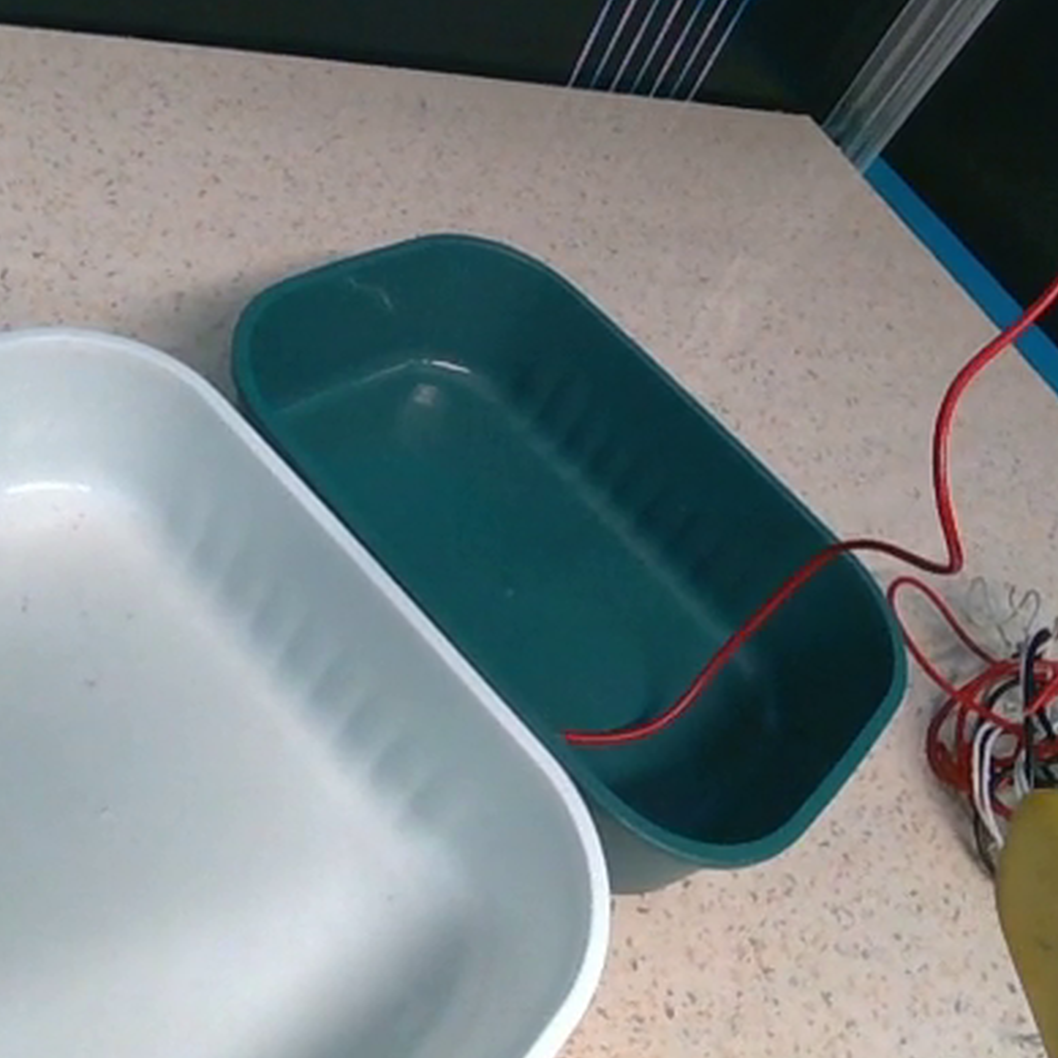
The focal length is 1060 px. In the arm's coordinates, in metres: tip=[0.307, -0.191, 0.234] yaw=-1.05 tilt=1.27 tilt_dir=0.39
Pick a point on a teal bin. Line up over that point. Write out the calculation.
Teal bin: pixel (403, 322)
Spot straight below the gripper: below the picture
Offset right in the picture ≈ 0.043 m
Offset up in the picture ≈ 0.305 m
Picture right, in the arm's axes = (cos(yaw), sin(yaw)) = (cos(-1.05), sin(-1.05)) = (0.498, -0.867)
Picture up, in the arm's axes = (-sin(yaw), cos(yaw)) = (0.867, 0.498)
Move = offset right × picture right + offset up × picture up = 0.043 × (0.498, -0.867) + 0.305 × (0.867, 0.498) = (0.286, 0.115) m
Goal = tip + move = (0.307, -0.191) + (0.286, 0.115) = (0.593, -0.076) m
Distance to move = √(0.286² + 0.115²) = 0.308 m
Lined up already (within 0.02 m)? 0.308 ≥ 0.02, so no
